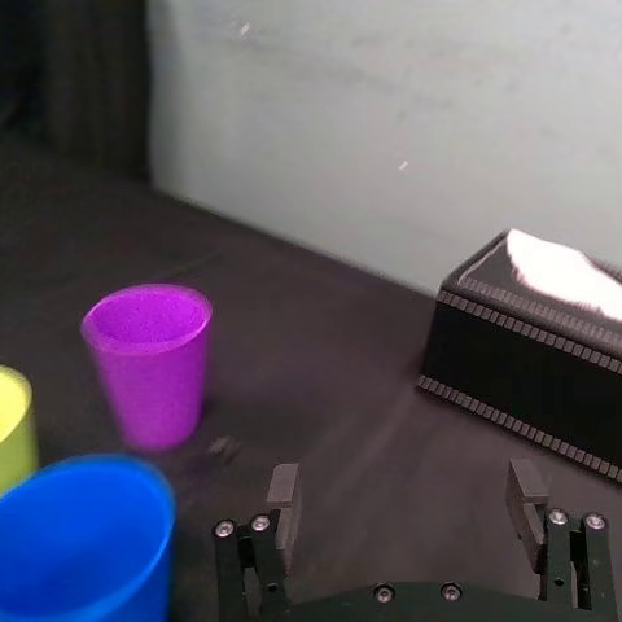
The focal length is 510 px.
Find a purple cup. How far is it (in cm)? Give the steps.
Pixel: (147, 331)
Opposite edges: (133, 447), (149, 285)
Apparent size = √((149 − 133)² + (447 − 285)²) = 163 px
Real size ≈ 9.9 cm
Distance from the camera = focal length × real size / apparent size = 510 × 9.9 / 163 = 31.0 cm
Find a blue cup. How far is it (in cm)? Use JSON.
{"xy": [71, 547], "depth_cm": 20.6}
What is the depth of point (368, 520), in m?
0.287
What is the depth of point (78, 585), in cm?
20.6
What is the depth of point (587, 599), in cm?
13.2
